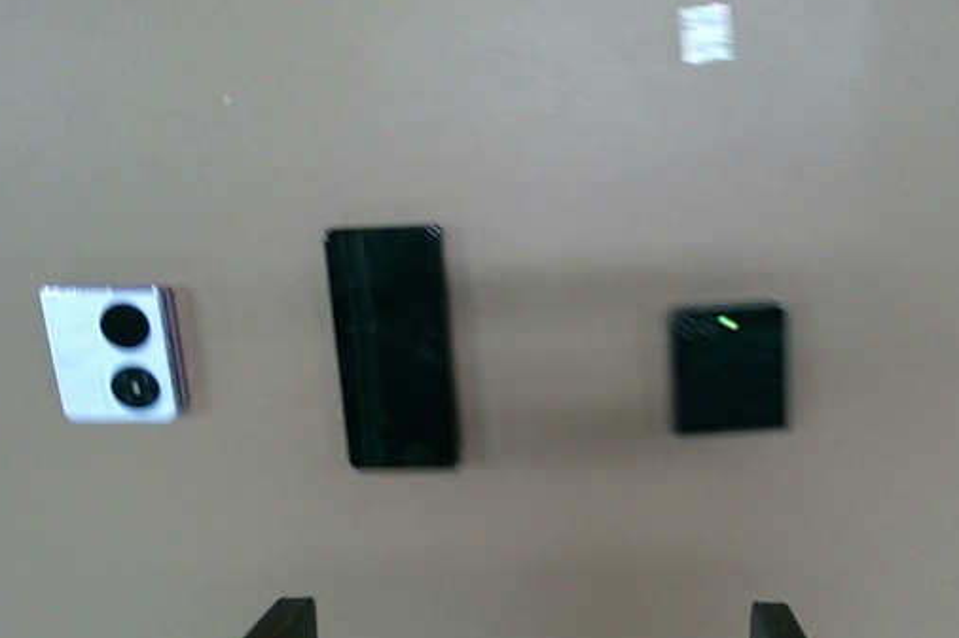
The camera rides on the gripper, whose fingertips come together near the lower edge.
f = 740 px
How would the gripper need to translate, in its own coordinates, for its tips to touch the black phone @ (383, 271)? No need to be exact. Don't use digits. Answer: left four inches, up three inches, forward eleven inches
